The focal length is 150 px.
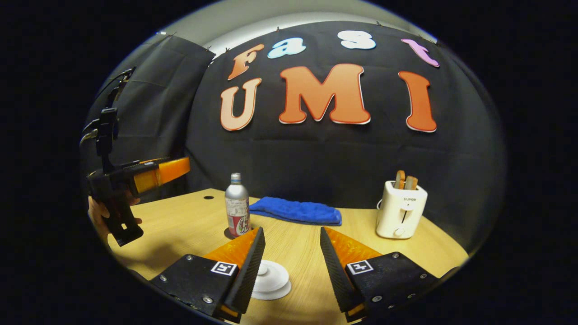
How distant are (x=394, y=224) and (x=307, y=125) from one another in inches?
19.54

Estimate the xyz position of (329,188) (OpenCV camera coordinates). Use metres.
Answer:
(0.161, 0.103, 0.568)

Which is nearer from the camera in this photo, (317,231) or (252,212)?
(317,231)

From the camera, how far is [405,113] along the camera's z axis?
1.191 feet

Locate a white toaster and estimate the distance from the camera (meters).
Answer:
[400,210], 0.264 meters

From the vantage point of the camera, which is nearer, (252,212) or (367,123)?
(367,123)

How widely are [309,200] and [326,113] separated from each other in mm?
417

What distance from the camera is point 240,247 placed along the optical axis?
0.327 feet

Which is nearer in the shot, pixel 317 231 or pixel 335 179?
pixel 317 231

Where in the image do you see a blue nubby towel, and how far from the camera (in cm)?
(295, 211), 50.6 cm

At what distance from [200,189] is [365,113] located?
108.6cm

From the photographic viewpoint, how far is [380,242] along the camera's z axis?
0.933 feet

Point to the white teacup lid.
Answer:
[271, 277]

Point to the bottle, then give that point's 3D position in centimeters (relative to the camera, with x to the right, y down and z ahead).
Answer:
(238, 205), at (-12.9, 11.0, 32.8)

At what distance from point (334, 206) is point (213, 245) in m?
0.49

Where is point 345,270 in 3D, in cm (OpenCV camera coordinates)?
(3.5, 7.5, 6.4)

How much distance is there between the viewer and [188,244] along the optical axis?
0.820 feet

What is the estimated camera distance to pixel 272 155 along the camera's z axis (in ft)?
2.10

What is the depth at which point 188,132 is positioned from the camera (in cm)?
85.8

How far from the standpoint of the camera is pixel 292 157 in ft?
1.98

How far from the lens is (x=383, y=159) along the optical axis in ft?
1.47
